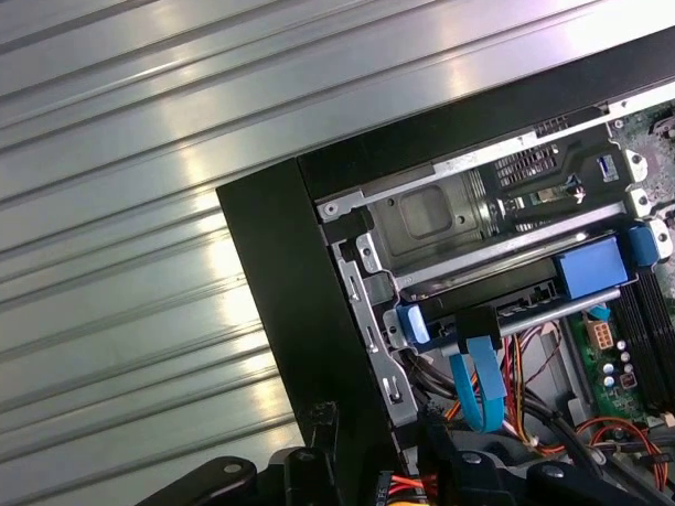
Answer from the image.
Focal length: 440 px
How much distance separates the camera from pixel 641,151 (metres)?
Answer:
approximately 0.333 m
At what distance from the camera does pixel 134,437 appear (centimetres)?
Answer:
approximately 36.0 cm
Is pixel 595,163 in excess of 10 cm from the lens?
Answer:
yes
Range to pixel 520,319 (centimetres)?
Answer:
approximately 20.4 cm
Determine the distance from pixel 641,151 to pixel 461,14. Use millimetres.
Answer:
approximately 177 mm
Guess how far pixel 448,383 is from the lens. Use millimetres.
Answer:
approximately 279 mm
